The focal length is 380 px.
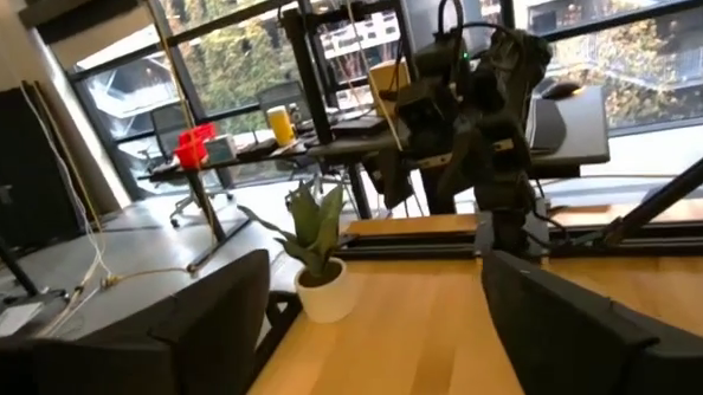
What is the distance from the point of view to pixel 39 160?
156.49 inches

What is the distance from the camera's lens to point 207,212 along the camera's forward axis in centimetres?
313.7

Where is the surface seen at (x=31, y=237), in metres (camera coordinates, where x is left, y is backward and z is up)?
(3.532, -4.107, -0.437)

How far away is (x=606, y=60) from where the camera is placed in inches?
115.72

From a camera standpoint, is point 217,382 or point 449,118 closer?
point 217,382

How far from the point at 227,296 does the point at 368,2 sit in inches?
45.84

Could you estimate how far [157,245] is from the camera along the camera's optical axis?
3.555m

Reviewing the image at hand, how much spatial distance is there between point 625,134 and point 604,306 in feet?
12.295

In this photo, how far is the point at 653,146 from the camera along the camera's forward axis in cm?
284.1

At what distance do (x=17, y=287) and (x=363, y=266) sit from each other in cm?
369.7

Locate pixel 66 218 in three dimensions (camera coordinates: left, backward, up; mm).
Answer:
(3184, -4179, -232)

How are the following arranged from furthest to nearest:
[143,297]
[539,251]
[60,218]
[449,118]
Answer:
[60,218] → [143,297] → [539,251] → [449,118]

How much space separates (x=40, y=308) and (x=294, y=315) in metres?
3.005

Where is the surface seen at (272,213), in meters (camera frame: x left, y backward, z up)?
(0.728, -3.524, -0.148)

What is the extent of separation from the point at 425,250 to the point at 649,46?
3.139m

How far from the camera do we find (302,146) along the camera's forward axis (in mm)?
2165

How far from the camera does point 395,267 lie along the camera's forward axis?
766 mm

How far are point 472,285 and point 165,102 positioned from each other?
439.1 centimetres

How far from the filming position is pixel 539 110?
115.0 centimetres

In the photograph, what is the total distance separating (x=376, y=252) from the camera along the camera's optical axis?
2.663 feet

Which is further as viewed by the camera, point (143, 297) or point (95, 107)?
point (95, 107)

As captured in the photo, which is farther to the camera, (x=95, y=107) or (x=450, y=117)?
(x=95, y=107)

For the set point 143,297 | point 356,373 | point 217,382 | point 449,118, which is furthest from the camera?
point 143,297
